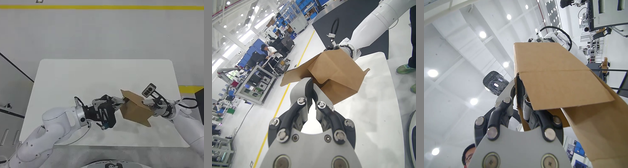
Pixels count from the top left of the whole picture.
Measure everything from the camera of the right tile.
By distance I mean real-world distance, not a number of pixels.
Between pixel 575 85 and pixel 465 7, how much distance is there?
4.612 meters

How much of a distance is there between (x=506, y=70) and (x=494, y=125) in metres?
3.832

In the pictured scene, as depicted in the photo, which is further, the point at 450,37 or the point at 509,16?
the point at 509,16

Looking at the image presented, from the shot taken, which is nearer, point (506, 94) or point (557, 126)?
point (557, 126)

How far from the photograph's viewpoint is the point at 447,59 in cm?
247.1

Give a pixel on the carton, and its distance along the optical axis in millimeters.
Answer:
[551,79], 87 millimeters

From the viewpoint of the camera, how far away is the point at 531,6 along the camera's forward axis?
460.6 cm

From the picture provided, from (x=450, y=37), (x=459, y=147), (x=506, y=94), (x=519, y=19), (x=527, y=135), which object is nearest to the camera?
(x=527, y=135)

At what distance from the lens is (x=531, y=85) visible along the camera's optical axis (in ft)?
0.272

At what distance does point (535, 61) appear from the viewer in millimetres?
109

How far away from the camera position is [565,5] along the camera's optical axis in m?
1.387

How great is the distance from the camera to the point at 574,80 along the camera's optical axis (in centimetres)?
8.7

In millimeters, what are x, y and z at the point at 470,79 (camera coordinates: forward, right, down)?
(2829, -1955, -73)

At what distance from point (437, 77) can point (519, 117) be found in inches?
132.30

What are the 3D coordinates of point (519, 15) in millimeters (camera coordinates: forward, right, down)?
(4206, -164, -3817)

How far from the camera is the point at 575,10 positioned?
377.1 cm

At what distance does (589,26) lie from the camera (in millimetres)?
643

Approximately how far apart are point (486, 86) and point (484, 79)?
0.050 metres
